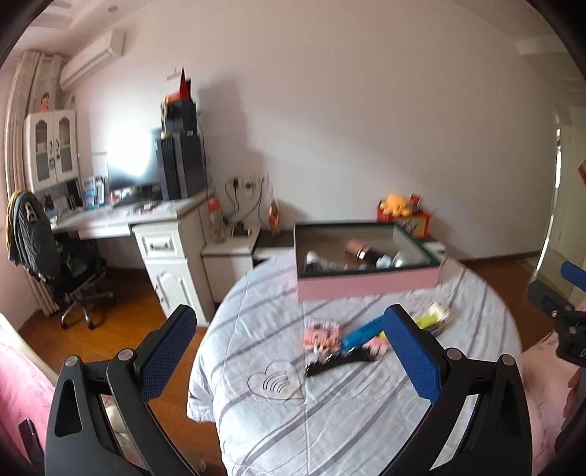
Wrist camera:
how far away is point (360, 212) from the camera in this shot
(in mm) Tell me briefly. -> The distance from the camera to point (360, 212) is 1461 mm.
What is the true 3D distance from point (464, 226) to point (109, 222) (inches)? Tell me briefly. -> Taking depth into account, point (464, 226) and point (109, 222) are 98.7 in apart.
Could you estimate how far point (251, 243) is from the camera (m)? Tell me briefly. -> Point (251, 243) sits 1.260 m from the camera.
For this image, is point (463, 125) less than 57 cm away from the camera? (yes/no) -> no
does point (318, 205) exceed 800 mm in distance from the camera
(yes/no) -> yes
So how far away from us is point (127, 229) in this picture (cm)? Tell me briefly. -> In this image, the depth of point (127, 229) is roughly 96.3 cm.
